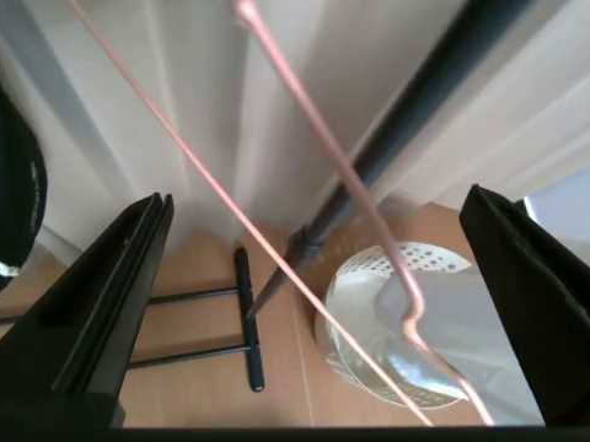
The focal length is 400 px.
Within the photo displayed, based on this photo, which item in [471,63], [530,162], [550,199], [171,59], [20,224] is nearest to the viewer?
[471,63]

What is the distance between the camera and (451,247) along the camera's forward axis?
1392mm

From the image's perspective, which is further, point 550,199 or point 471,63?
point 550,199

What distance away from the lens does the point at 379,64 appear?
599 mm

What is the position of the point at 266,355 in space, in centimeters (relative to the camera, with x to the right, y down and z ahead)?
(-8.7, 39.2, 116.9)

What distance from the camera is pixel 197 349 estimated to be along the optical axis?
1.136 meters

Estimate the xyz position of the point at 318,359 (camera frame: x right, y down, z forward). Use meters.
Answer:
(0.068, 0.410, 1.195)

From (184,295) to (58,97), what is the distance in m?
0.762

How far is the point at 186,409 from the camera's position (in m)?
1.077

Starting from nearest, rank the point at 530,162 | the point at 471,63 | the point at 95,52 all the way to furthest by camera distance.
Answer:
the point at 471,63 < the point at 95,52 < the point at 530,162

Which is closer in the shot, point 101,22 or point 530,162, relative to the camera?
point 101,22

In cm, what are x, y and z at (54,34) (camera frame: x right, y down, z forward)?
(-26.2, -20.3, 42.8)

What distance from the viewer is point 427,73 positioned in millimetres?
180

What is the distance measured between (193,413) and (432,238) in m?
0.928

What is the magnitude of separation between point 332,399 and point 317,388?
0.052 meters

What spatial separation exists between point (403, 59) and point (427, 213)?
921 mm

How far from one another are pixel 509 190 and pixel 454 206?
18.0cm

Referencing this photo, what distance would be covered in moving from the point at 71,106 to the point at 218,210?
575 millimetres

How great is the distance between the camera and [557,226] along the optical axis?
1269mm

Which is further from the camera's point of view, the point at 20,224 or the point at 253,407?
the point at 253,407

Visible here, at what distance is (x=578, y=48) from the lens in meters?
0.614

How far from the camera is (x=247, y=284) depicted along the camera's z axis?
120.1 centimetres

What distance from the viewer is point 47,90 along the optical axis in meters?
0.494
